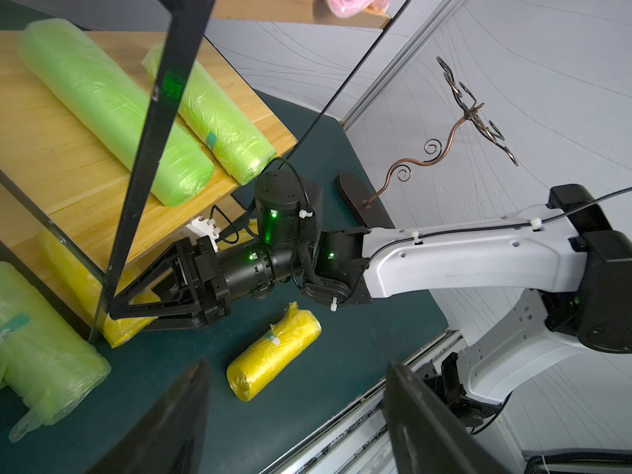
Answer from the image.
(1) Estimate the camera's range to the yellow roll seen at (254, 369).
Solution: 32.2 centimeters
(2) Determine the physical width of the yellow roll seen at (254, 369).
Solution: 4.8 centimeters
